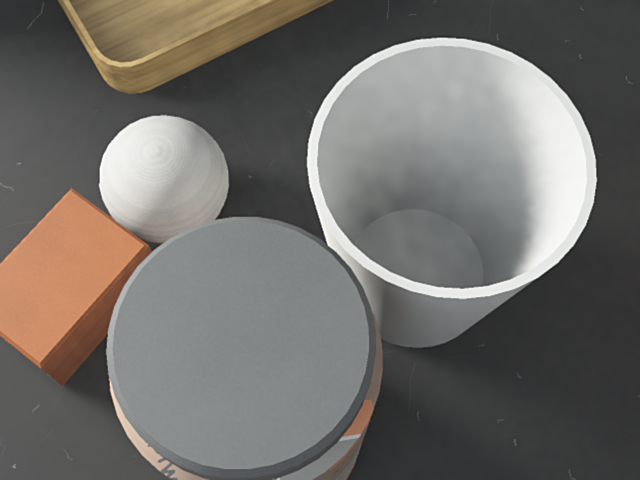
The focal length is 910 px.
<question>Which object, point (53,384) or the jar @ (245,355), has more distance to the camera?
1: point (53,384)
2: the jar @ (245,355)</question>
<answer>1</answer>
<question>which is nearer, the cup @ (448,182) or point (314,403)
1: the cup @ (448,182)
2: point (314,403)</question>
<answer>2</answer>
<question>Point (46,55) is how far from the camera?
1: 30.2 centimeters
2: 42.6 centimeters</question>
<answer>2</answer>
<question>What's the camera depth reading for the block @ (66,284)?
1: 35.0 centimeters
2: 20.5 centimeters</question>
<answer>1</answer>
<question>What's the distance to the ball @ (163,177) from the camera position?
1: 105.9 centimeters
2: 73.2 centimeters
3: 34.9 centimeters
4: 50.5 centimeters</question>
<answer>3</answer>
